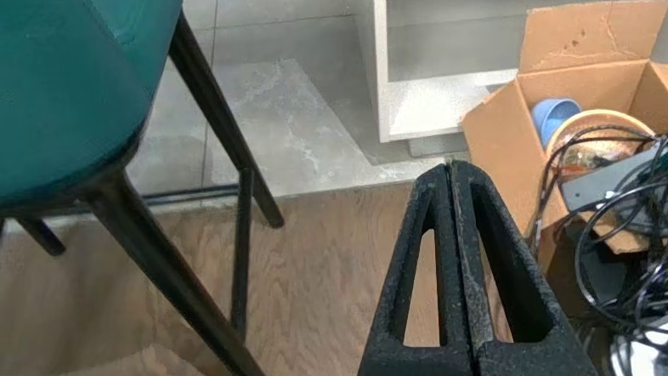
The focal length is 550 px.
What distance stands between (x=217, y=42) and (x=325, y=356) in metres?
0.905

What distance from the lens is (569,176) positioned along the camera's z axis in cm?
81.3

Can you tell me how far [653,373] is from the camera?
531 millimetres

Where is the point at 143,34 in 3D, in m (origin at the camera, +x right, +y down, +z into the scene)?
(-0.142, -0.116, 0.442)

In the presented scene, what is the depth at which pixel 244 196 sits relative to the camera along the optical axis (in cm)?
87.3

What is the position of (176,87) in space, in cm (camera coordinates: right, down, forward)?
(-36.3, -23.5, 135.4)

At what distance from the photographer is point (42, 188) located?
40.6 cm

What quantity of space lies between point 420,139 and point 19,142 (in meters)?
0.847

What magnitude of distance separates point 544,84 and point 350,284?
0.490 meters

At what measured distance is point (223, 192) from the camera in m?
0.957

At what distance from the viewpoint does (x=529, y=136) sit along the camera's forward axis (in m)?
0.838

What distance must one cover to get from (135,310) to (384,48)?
60.8 cm

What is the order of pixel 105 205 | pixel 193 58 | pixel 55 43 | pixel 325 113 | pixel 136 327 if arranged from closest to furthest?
pixel 55 43
pixel 105 205
pixel 193 58
pixel 136 327
pixel 325 113

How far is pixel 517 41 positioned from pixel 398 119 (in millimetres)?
355

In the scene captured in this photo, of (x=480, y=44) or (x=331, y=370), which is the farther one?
(x=480, y=44)

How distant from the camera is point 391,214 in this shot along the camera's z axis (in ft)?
3.445

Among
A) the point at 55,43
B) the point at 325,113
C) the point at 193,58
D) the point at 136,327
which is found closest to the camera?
the point at 55,43

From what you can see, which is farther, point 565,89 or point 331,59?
point 331,59

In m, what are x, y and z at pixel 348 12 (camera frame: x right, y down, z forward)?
(0.041, -0.473, 1.504)

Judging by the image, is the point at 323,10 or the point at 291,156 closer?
the point at 291,156

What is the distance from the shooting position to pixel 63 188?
1.368 feet

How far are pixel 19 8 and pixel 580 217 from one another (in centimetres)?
64.7

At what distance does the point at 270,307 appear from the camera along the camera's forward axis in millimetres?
954
